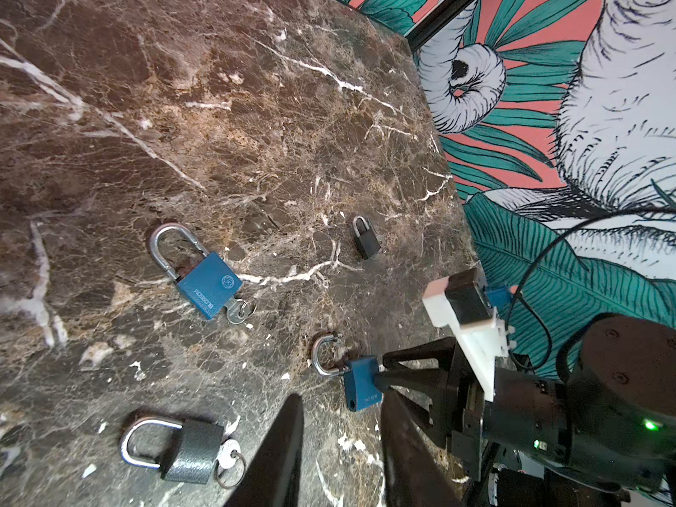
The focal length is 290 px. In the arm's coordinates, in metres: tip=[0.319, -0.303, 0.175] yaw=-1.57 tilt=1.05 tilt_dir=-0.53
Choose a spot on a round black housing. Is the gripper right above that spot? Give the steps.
Round black housing: at (645, 368)
Going straight down, the gripper lands at: (187, 386)
Gap right in the image ≈ 0.175 m
Gap up in the image ≈ 0.010 m
Image right, in the arm's axes = (cos(yaw), sin(yaw)) = (cos(-1.57), sin(-1.57)) = (0.001, -1.000)
Image up, in the arm's axes = (-sin(yaw), cos(yaw)) = (1.000, 0.001)
Move = gap right * image right + gap up * image up = 0.175 * (0.001, -1.000) + 0.010 * (1.000, 0.001) = (0.010, -0.175) m
New position = tip + move = (0.319, -0.303) + (0.010, -0.175) = (0.329, -0.478) m
Length of the move = sqrt(0.010^2 + (-0.175)^2) = 0.175 m
Lined up (within 0.02 m)? 0.175 >= 0.02, so no
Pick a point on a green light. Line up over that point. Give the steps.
Green light: at (649, 424)
Going straight down, the gripper lands at: (187, 386)
Gap right in the image ≈ 0.166 m
Gap up in the image ≈ -0.015 m
Image right, in the arm's axes = (cos(yaw), sin(yaw)) = (cos(-1.57), sin(-1.57)) = (0.001, -1.000)
Image up, in the arm's axes = (-sin(yaw), cos(yaw)) = (1.000, 0.001)
Move = gap right * image right + gap up * image up = 0.166 * (0.001, -1.000) + (-0.015) * (1.000, 0.001) = (-0.015, -0.166) m
New position = tip + move = (0.319, -0.303) + (-0.015, -0.166) = (0.304, -0.469) m
Length of the move = sqrt((-0.015)^2 + (-0.166)^2) = 0.167 m
Lined up before the move (within 0.02 m)? 0.167 >= 0.02, so no
